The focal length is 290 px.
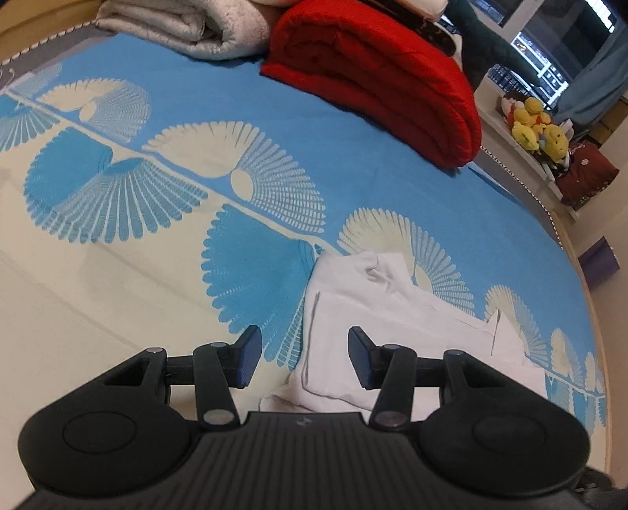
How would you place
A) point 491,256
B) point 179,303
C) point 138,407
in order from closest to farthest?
point 138,407, point 179,303, point 491,256

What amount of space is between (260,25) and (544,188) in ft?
4.705

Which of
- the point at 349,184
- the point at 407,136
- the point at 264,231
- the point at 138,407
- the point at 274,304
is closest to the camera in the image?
the point at 138,407

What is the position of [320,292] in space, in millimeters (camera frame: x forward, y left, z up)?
(326, -15, -35)

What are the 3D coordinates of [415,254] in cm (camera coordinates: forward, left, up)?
(46.0, -17.9, 1.2)

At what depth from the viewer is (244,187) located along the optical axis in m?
0.384

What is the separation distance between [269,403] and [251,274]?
0.464 feet

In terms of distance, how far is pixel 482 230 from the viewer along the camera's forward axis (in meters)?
0.631

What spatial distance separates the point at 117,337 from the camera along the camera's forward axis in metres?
0.224

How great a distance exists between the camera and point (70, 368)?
187 mm

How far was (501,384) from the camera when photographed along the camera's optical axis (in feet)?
0.223

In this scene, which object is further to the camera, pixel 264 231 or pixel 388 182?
pixel 388 182

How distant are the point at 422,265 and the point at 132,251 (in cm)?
41.8

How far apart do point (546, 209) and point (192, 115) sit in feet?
5.324

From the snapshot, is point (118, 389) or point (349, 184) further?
point (349, 184)

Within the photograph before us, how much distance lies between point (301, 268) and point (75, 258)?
0.265 meters

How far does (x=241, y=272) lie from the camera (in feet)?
1.036

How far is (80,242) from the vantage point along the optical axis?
0.249m

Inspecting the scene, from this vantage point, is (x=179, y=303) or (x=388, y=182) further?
(x=388, y=182)

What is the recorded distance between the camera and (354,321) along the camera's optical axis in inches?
12.91

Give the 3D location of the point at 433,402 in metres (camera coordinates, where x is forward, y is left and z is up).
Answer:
(0.305, -0.156, -0.174)

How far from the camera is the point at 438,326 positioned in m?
0.396

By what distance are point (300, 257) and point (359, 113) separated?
512 millimetres
